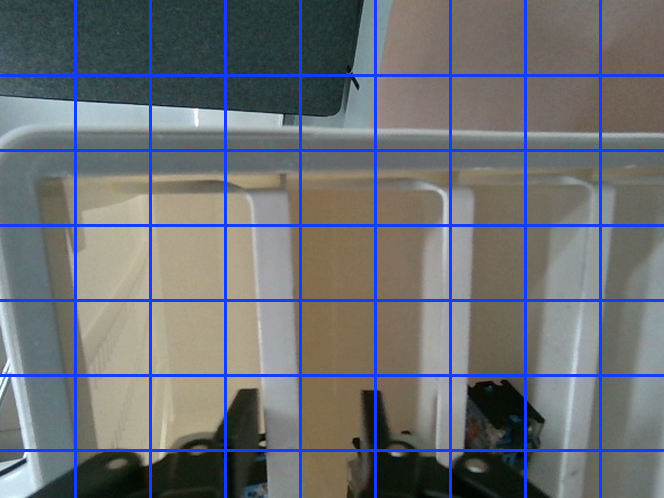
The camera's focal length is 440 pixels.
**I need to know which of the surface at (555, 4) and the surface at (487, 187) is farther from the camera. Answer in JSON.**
{"answer": "surface at (555, 4)"}

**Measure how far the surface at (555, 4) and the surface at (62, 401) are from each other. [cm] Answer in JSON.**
{"answer_cm": 36.7}

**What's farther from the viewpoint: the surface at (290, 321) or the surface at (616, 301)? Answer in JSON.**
{"answer": "surface at (616, 301)"}

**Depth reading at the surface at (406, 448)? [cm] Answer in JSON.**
{"answer_cm": 11.6}

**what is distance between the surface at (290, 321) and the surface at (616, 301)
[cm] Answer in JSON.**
{"answer_cm": 19.7}

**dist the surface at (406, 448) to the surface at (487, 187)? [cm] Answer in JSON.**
{"answer_cm": 14.8}

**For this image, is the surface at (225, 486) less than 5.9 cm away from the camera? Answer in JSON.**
{"answer": false}

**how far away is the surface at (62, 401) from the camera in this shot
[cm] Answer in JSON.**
{"answer_cm": 12.0}

